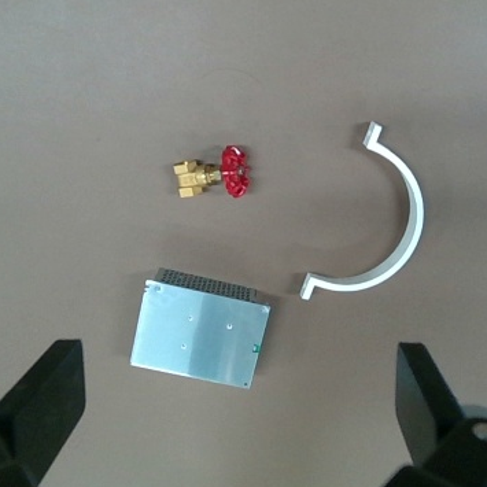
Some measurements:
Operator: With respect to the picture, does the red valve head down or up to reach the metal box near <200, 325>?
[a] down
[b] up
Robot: a
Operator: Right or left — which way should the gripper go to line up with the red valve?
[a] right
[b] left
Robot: b
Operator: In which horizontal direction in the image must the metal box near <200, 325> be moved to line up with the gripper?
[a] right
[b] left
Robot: a
